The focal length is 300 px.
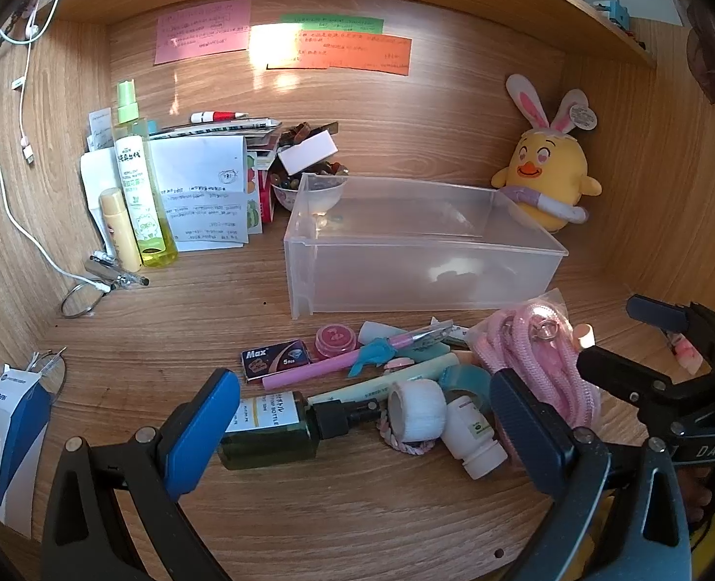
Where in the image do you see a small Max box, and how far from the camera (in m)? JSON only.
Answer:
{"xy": [276, 359], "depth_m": 0.210}

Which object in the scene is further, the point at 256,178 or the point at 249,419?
the point at 256,178

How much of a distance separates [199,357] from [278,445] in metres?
0.112

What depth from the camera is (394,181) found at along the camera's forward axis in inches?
13.20

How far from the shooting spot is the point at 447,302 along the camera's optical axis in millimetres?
263

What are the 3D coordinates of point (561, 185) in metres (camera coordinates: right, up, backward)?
(0.315, 0.162, -0.366)

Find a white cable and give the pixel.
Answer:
[3,184]

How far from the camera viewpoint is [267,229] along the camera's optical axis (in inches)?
14.72

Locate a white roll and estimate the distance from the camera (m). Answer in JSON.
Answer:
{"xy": [416, 410], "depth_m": 0.152}

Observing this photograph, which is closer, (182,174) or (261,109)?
(182,174)

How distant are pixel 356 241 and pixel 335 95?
299 millimetres

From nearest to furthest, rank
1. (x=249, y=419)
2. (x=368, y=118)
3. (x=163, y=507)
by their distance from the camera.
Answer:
(x=163, y=507), (x=249, y=419), (x=368, y=118)

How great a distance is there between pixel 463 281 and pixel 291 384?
0.533ft

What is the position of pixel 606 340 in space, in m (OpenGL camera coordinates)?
(0.272, -0.056, -0.242)

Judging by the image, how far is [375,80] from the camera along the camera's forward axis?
14.48 inches

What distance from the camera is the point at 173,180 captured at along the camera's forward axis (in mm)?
260

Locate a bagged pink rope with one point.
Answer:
[541,361]

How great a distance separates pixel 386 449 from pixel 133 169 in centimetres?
32.0

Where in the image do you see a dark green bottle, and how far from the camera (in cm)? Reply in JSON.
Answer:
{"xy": [267, 432], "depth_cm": 13.4}

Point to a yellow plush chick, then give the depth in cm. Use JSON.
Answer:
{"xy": [546, 169], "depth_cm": 36.8}

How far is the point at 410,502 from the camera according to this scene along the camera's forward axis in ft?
0.447

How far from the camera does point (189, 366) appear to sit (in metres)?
0.198

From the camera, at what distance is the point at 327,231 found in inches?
14.57
